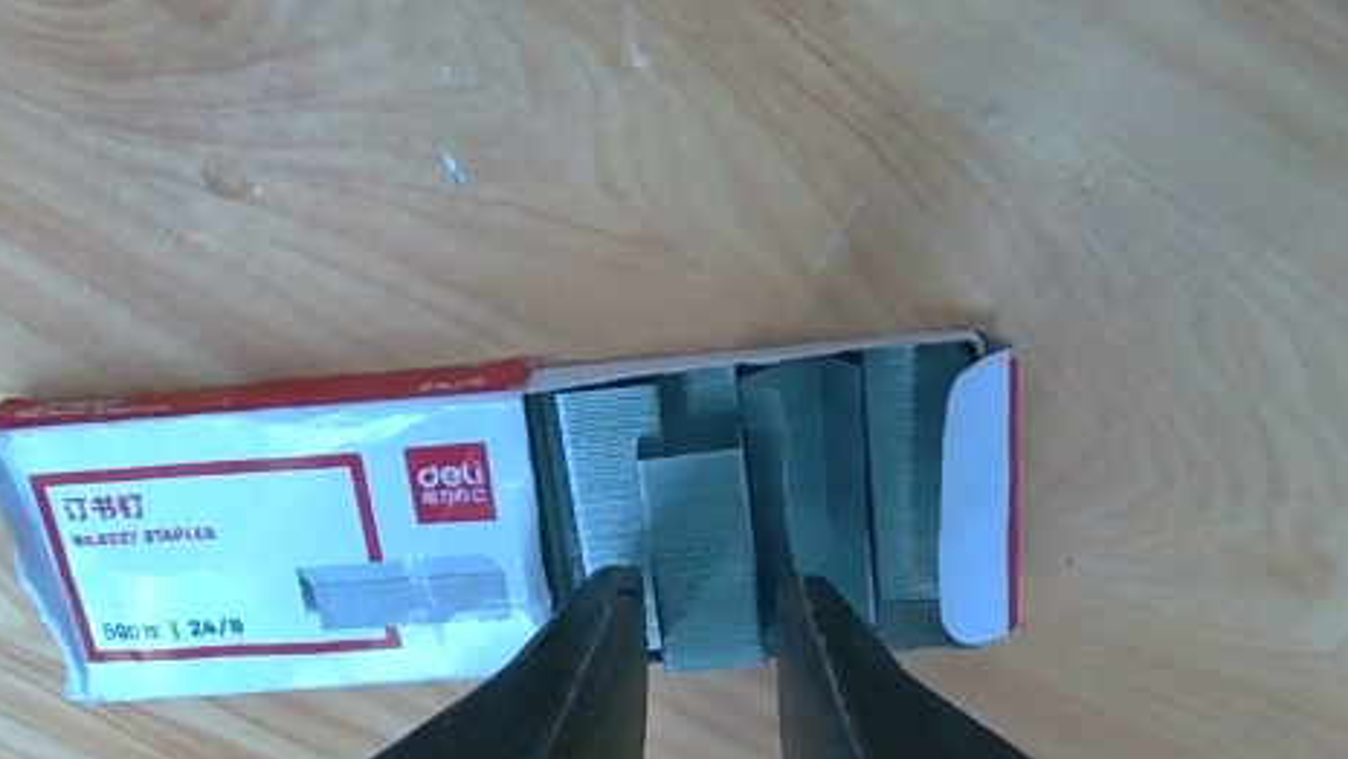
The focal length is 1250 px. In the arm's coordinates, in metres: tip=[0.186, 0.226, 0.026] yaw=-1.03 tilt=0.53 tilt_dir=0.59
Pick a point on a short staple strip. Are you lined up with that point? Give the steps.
Short staple strip: pixel (694, 525)
Where the gripper would land: (718, 571)
Offset right in the image ≈ -0.003 m
Offset up in the image ≈ 0.007 m
Image right, in the arm's axes = (cos(yaw), sin(yaw)) = (cos(-1.03), sin(-1.03)) = (0.515, -0.857)
Image up, in the arm's axes = (-sin(yaw), cos(yaw)) = (0.857, 0.515)
Move = offset right * image right + offset up * image up = -0.003 * (0.515, -0.857) + 0.007 * (0.857, 0.515) = (0.004, 0.006) m
Goal = tip + move = (0.186, 0.226) + (0.004, 0.006) = (0.190, 0.232) m
Length of the move = sqrt(0.004^2 + 0.006^2) = 0.007 m
Lined up (within 0.02 m)? 0.007 < 0.02, so yes
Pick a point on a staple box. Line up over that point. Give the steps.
Staple box: pixel (265, 551)
Where the gripper would land: (718, 571)
Offset right in the image ≈ -0.057 m
Offset up in the image ≈ 0.003 m
Image right, in the arm's axes = (cos(yaw), sin(yaw)) = (cos(-1.03), sin(-1.03)) = (0.515, -0.857)
Image up, in the arm's axes = (-sin(yaw), cos(yaw)) = (0.857, 0.515)
Move = offset right * image right + offset up * image up = -0.057 * (0.515, -0.857) + 0.003 * (0.857, 0.515) = (-0.027, 0.050) m
Goal = tip + move = (0.186, 0.226) + (-0.027, 0.050) = (0.159, 0.276) m
Length of the move = sqrt((-0.027)^2 + 0.050^2) = 0.057 m
Lined up to begin with (within 0.02 m)? 0.057 >= 0.02, so no
